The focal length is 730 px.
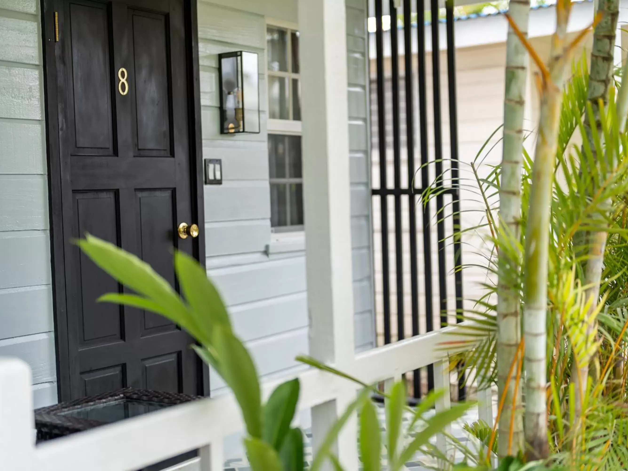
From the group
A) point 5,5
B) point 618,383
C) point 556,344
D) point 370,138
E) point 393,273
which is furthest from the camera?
point 393,273

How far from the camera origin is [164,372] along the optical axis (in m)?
3.57

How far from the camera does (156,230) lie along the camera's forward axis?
3.49 meters

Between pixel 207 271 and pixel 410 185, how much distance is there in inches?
61.4

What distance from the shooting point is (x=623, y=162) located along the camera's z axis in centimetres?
150

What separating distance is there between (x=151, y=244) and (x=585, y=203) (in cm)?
236

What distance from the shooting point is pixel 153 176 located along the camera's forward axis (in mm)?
3464

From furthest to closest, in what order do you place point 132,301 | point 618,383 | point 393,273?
point 393,273
point 618,383
point 132,301

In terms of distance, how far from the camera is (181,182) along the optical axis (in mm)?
3598

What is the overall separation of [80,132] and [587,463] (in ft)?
7.93

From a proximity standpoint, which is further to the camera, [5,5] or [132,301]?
[5,5]

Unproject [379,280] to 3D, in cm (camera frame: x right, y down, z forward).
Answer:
(63, 44, 707)

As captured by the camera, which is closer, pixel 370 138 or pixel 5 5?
pixel 5 5

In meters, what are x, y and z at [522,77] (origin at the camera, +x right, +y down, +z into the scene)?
(0.41, -0.31, 1.43)

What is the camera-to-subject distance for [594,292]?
1669 millimetres

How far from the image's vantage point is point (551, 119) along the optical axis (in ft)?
4.41

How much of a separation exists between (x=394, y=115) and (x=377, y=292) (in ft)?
9.37

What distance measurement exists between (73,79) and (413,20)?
418 cm

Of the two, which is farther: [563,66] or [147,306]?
[563,66]

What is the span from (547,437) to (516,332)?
0.76 ft

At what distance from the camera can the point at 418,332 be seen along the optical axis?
484 centimetres

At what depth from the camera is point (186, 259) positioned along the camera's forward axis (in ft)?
3.52

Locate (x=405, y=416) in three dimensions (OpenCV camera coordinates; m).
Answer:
(0.56, 1.12, 4.48)
